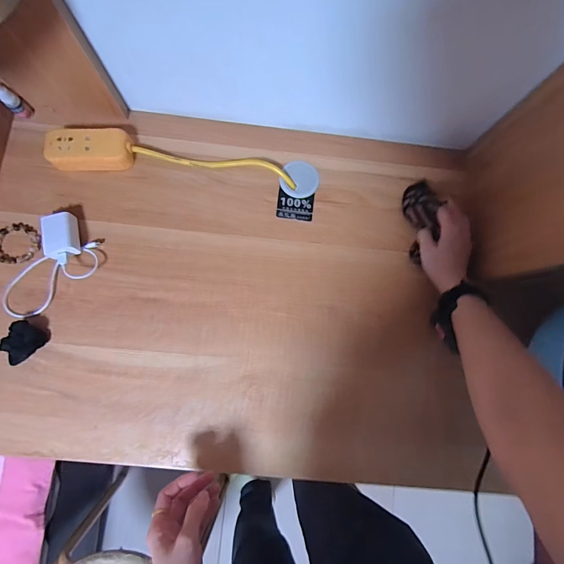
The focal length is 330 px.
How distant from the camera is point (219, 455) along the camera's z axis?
48.0 centimetres

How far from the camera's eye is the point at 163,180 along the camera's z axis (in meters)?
0.535

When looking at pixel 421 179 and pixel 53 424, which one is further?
pixel 421 179

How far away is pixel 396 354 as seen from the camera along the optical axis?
1.639 feet

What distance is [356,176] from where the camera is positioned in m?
0.560

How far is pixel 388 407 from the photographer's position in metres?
0.485

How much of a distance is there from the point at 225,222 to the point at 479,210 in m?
0.396

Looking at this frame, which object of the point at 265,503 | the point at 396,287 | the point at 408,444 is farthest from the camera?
the point at 265,503

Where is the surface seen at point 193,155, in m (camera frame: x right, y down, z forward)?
(-0.149, -0.212, 0.552)

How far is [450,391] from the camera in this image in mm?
463

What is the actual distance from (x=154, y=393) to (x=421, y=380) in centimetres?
39.4

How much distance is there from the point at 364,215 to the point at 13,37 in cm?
52.4

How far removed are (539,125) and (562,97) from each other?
0.111ft

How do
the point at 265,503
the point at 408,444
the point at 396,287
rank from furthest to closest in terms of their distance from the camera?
the point at 265,503, the point at 396,287, the point at 408,444

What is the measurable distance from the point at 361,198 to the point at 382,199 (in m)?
0.036

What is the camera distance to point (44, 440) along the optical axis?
460 millimetres

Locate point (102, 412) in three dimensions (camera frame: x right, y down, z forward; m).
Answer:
(-0.261, 0.190, 0.478)

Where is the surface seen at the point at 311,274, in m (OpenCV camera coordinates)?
(0.047, -0.012, 0.524)

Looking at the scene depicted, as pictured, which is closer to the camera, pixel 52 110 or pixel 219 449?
pixel 219 449

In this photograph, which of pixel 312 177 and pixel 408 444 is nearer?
pixel 408 444

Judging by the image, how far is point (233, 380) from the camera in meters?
0.495

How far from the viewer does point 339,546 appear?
0.503 metres

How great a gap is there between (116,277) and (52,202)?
168 mm
